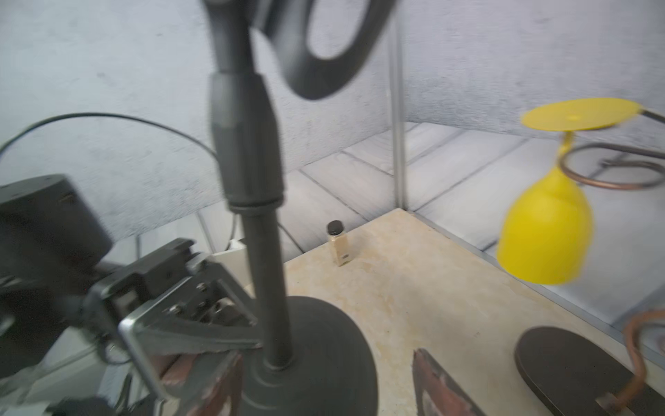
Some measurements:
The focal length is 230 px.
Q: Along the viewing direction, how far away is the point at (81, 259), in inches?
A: 6.7 inches
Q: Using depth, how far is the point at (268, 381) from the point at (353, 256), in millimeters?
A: 510 millimeters
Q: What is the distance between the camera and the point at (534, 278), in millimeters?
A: 272 millimeters
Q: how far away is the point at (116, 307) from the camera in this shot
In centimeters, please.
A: 14.2 centimeters
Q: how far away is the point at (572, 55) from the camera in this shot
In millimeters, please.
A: 326 millimeters
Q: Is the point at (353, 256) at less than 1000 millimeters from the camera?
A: yes
